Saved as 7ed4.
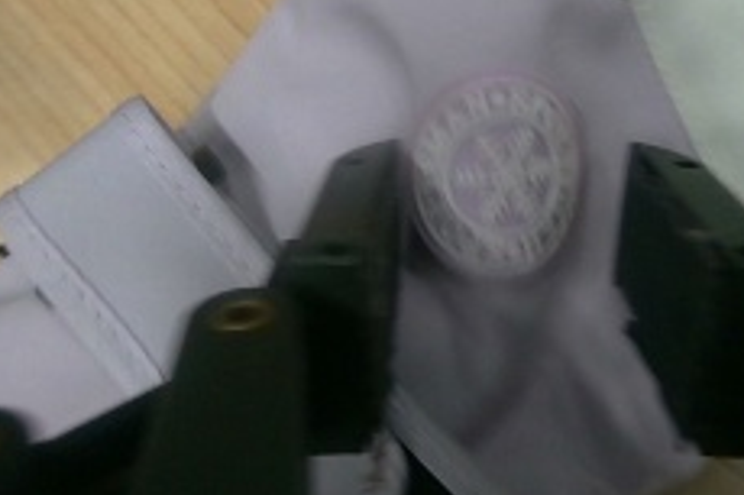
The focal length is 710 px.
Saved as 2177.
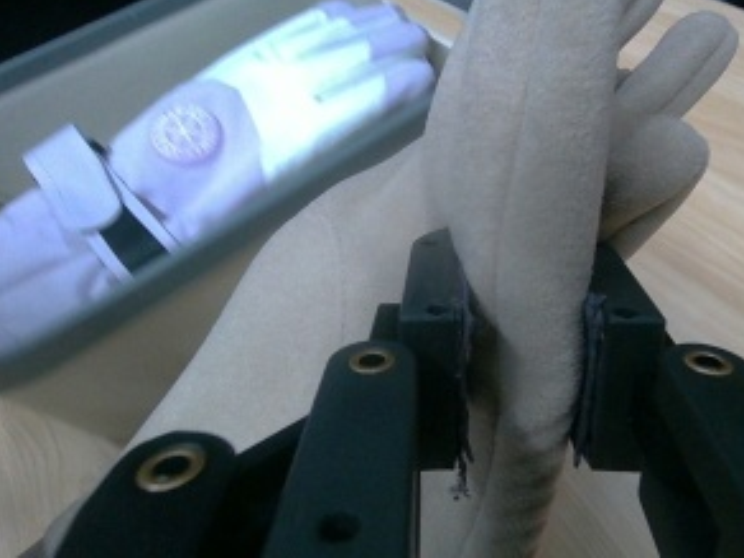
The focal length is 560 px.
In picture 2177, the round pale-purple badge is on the left.
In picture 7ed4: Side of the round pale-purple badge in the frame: right.
